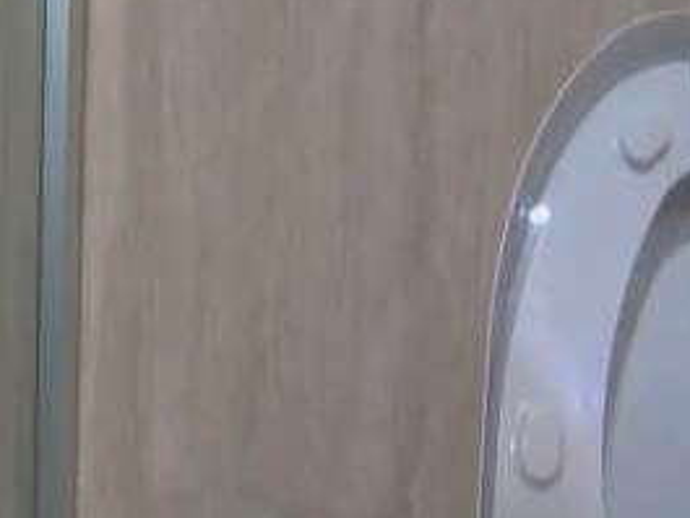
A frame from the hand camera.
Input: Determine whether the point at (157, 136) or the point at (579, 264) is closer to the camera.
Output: point at (579, 264)
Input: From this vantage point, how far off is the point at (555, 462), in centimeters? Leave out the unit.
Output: 55.8
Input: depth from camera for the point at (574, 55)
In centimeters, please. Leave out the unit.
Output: 92.4
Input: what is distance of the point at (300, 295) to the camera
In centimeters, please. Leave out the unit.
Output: 92.0
